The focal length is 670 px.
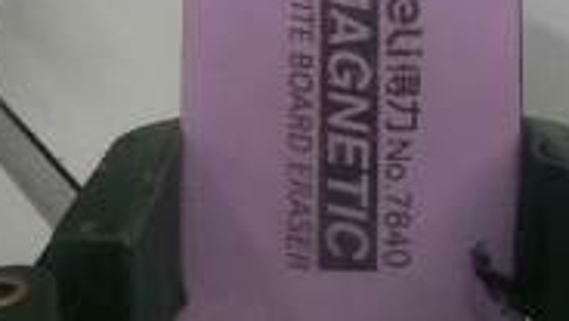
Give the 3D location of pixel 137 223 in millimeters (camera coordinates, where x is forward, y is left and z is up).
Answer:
(69, 15, -6)

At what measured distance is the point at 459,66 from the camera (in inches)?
3.42

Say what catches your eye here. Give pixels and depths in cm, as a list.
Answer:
- eraser (350, 118): 8.8 cm

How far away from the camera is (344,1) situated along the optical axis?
0.283ft

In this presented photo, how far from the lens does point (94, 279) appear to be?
0.068 m

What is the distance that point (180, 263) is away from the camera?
91mm

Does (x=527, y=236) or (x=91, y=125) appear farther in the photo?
(x=91, y=125)

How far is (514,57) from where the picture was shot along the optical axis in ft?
0.286

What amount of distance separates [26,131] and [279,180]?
0.188 metres

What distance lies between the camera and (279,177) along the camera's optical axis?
8.9 centimetres

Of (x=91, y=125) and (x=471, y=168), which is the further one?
(x=91, y=125)

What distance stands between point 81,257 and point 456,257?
49mm

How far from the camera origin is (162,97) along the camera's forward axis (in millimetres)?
217

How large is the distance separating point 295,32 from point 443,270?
0.122ft

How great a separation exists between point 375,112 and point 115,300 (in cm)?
4.0

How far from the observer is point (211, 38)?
8.7cm

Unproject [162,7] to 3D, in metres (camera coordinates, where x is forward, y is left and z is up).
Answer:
(0.223, 0.041, 0.051)
